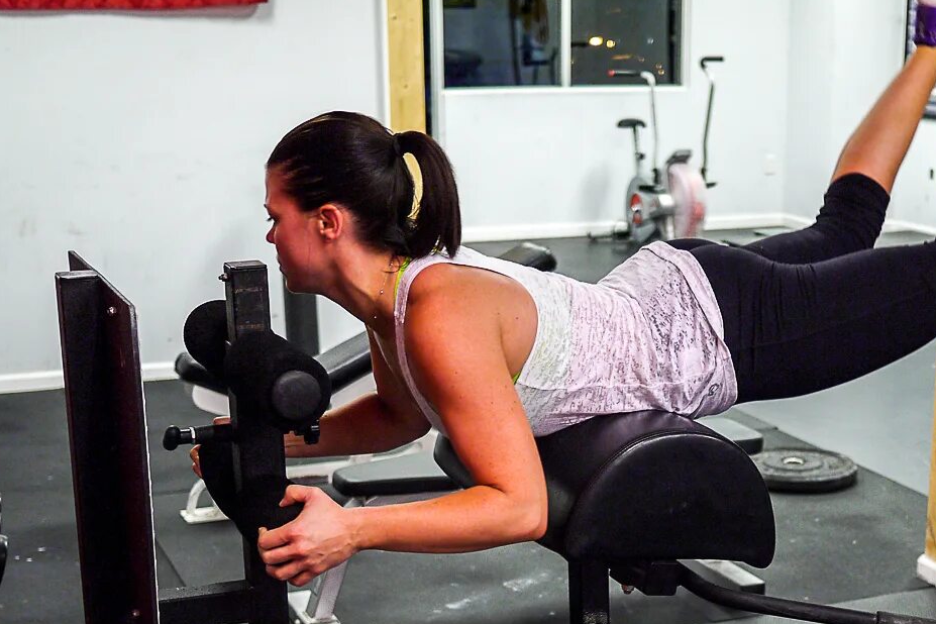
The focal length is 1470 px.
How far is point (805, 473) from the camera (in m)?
4.605
